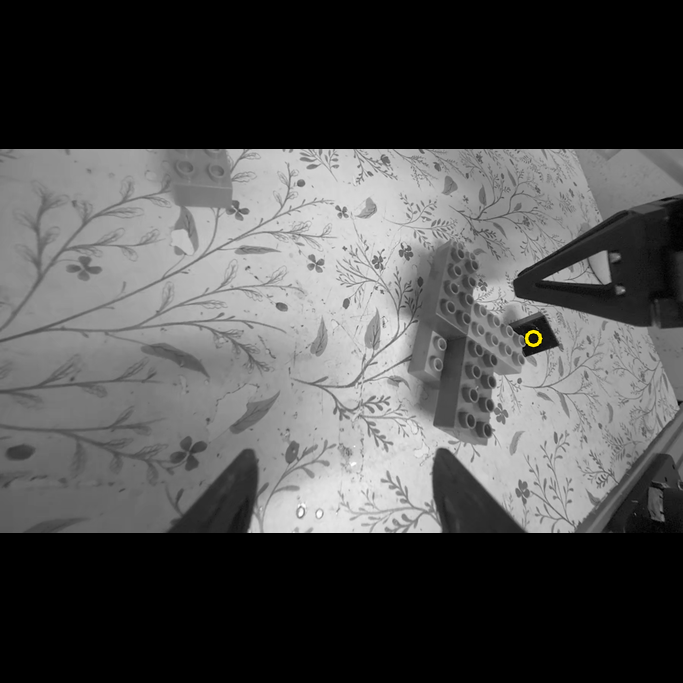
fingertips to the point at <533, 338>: 25.3 centimeters
